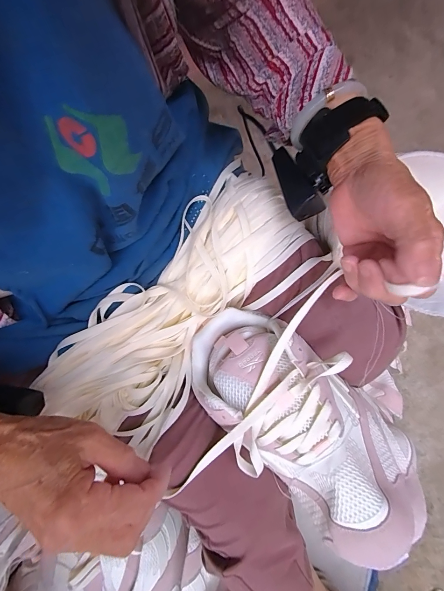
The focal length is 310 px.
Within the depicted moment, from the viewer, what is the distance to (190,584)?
413 mm

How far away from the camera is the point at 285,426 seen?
0.264 metres

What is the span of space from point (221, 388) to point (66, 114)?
235mm

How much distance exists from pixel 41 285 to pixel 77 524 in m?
0.174

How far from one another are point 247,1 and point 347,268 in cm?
22.8

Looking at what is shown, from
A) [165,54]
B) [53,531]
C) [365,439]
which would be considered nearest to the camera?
[53,531]

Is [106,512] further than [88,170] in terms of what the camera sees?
No

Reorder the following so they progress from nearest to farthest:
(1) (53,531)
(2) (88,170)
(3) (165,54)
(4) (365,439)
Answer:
(1) (53,531) < (2) (88,170) < (3) (165,54) < (4) (365,439)

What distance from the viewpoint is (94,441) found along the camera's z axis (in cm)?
21.5

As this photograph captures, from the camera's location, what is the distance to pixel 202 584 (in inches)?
16.35

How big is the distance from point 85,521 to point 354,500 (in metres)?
0.193

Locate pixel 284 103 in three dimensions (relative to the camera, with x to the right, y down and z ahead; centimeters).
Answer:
(5.3, -16.3, 26.7)

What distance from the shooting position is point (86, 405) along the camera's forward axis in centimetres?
29.0

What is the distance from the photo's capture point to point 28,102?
0.576ft

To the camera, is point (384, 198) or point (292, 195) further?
point (292, 195)

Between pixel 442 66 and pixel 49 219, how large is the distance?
1.200m

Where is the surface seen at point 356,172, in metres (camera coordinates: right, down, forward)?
(0.101, -0.092, 0.234)

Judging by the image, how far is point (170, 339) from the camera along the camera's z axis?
33.7 centimetres

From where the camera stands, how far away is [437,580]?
1.833 feet

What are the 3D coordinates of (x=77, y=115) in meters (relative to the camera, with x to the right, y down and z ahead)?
(-0.084, -0.105, 0.184)

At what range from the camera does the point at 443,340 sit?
0.678 metres

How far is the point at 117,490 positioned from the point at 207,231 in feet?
0.757
